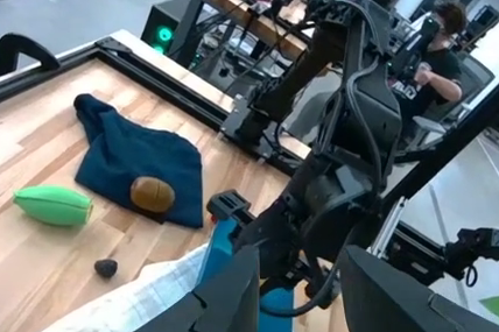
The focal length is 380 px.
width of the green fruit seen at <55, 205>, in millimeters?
48
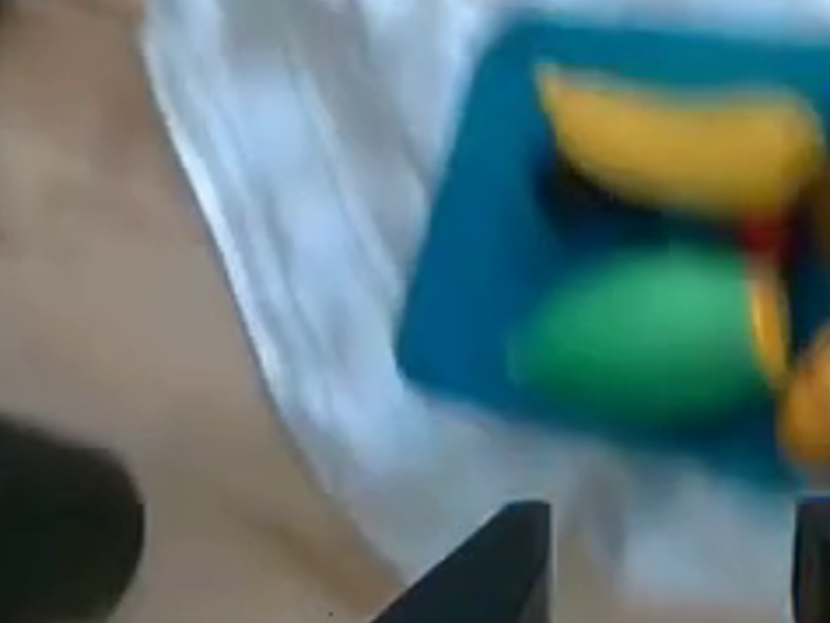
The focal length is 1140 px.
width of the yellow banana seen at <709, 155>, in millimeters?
37
